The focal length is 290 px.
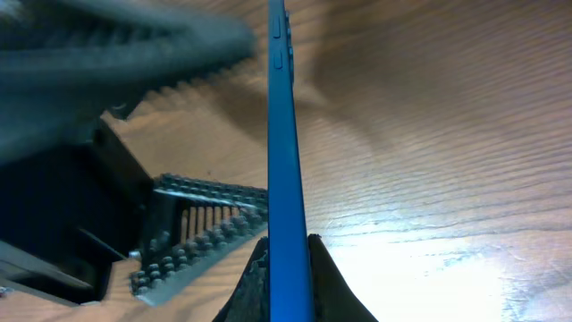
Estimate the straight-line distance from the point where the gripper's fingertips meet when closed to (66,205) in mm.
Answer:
79

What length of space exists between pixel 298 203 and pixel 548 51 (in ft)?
0.710

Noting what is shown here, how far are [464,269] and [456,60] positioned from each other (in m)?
0.150

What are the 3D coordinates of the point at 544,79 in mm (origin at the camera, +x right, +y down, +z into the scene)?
(170, -52, 187)

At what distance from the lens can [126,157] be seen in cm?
14.2

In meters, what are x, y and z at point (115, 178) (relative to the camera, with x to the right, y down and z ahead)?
(-0.075, 0.008, 0.129)

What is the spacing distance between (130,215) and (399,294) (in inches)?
7.90

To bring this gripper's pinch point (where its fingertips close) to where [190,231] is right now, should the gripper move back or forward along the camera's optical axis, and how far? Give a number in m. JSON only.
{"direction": "forward", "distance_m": 0.057}

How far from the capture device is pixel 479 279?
20.3cm

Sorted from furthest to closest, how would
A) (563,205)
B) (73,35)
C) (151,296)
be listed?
(563,205)
(151,296)
(73,35)

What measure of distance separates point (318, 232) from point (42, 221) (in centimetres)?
19.6

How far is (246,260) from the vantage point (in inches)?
10.91

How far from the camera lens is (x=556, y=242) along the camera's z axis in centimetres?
18.7

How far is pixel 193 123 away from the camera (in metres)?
0.297

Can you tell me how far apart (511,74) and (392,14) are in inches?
3.64

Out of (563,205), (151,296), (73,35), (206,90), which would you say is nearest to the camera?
(73,35)

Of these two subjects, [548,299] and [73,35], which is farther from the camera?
[548,299]

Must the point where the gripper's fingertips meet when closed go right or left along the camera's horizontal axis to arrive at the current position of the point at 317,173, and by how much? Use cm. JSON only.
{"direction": "right", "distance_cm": 3.0}

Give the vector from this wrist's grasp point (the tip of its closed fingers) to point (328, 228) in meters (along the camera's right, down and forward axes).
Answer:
(0.038, 0.023, 0.150)

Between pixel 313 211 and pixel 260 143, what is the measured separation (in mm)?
78

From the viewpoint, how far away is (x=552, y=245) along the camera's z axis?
18.7 cm

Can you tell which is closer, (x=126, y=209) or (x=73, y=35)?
(x=73, y=35)

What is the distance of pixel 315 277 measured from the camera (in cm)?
7.0

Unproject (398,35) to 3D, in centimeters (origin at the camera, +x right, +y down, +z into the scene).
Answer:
(8.8, -9.5, 22.0)

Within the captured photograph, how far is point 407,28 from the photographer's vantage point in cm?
21.7

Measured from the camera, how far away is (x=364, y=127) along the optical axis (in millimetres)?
232

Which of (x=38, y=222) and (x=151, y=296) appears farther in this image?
(x=151, y=296)
